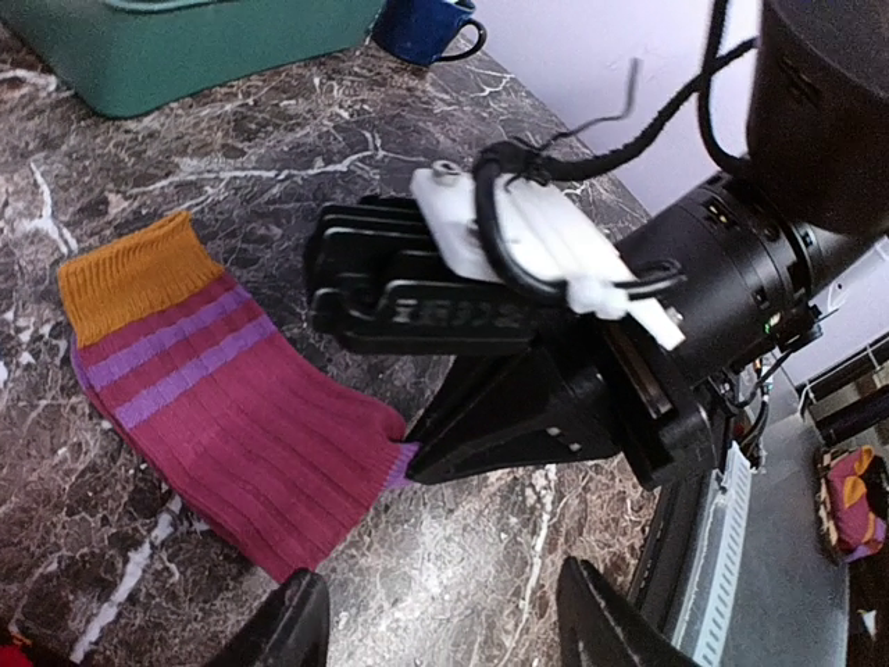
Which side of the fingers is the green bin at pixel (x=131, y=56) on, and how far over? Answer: left: 16.2cm
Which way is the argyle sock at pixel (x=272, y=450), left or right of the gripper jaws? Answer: left
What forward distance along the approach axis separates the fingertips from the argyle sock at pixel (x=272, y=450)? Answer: 8.2cm
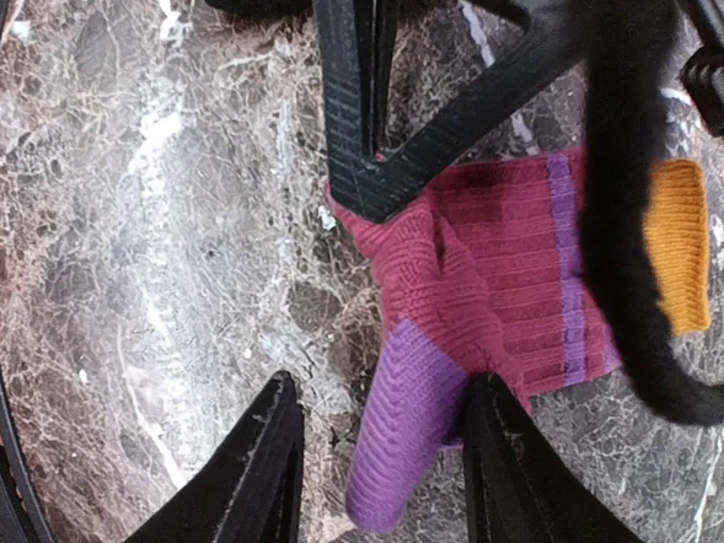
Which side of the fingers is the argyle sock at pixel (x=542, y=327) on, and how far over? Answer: right: 5.5cm
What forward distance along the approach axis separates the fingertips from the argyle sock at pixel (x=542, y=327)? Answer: 5.1cm
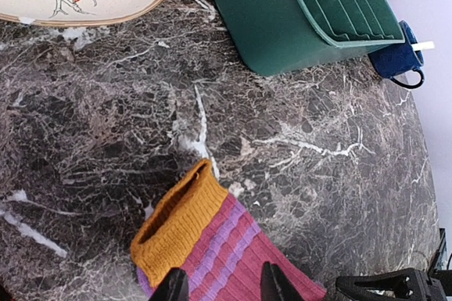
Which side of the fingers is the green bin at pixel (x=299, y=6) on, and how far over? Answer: right: 5.1cm
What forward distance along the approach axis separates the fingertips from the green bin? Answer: 11.9cm
